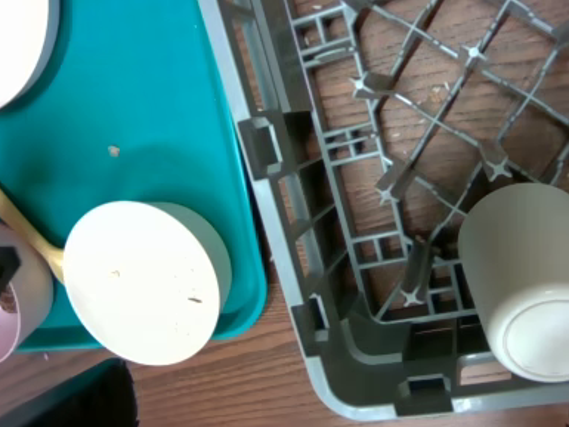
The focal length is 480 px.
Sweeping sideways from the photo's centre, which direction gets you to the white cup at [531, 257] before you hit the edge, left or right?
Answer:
right
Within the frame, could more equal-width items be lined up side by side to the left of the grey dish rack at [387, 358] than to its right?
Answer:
yes
